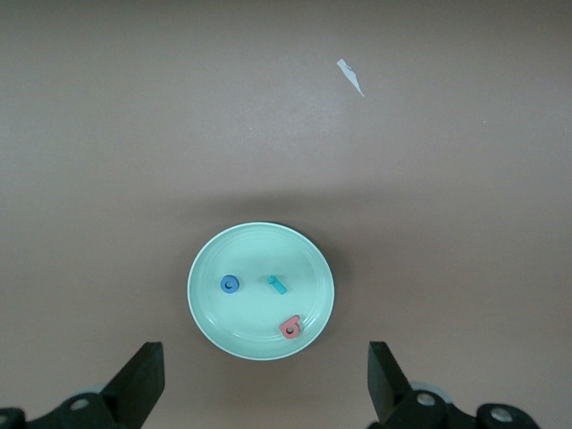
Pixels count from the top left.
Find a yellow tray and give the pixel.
I'd need a view that shows the yellow tray, and this one doesn't.
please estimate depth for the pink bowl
I can't spot any pink bowl.
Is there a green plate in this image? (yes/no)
Yes.
